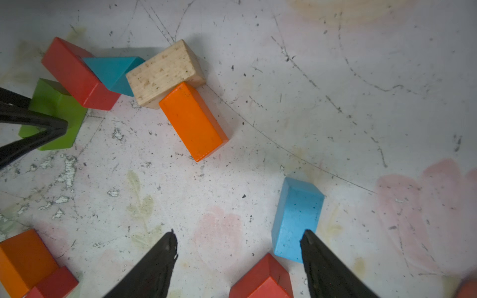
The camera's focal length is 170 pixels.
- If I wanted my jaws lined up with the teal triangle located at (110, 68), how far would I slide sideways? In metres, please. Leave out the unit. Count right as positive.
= -0.114
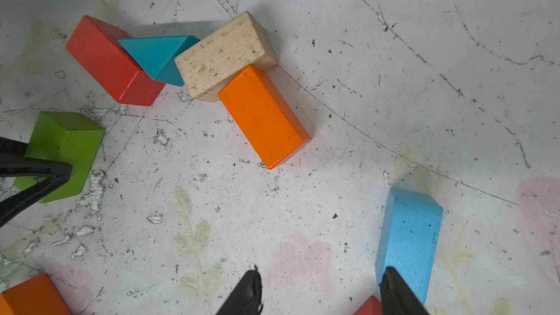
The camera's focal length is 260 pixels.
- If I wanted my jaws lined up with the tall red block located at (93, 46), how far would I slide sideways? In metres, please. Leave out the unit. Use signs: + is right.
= -0.162
